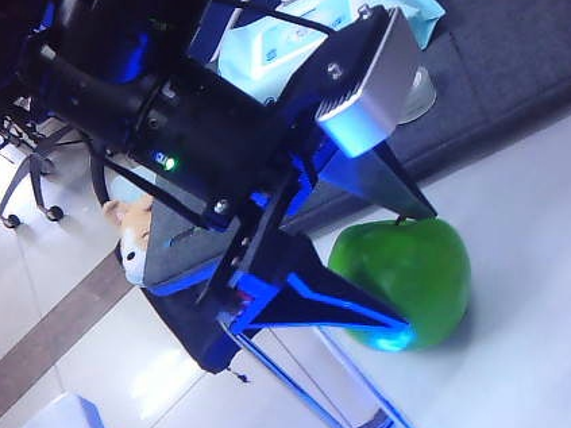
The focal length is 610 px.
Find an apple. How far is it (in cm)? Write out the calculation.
Pixel: (412, 265)
Edge pixels: (396, 222), (403, 349)
Span in pixels = sqrt((403 - 396)**2 + (349 - 222)**2) = 127 px
Actual span ~ 6.9 cm
Distance from the camera = focal length * actual span / span in pixels = 610 * 6.9 / 127 = 33.1 cm
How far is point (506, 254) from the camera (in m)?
0.381
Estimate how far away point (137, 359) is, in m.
1.890
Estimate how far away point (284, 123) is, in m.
0.282
